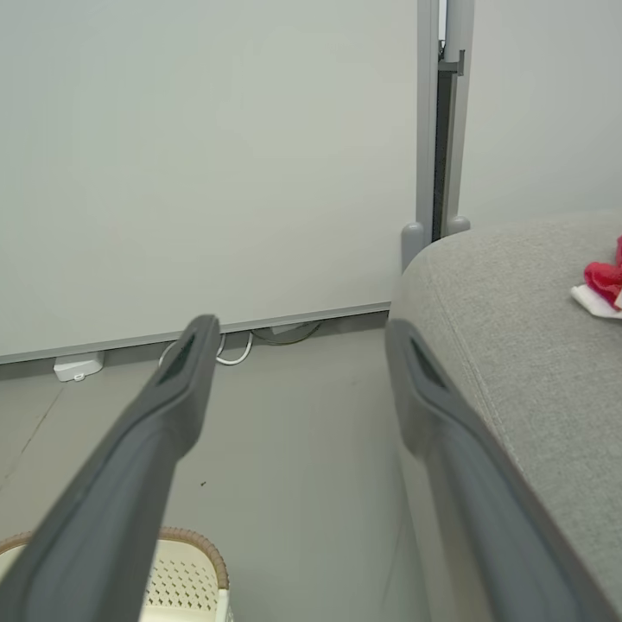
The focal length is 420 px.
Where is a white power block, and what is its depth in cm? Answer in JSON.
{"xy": [76, 365], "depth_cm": 88.6}
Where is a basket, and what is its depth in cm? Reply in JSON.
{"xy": [187, 580], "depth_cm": 44.2}
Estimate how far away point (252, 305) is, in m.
0.822
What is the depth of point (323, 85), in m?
0.609
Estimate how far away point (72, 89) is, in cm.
59.4
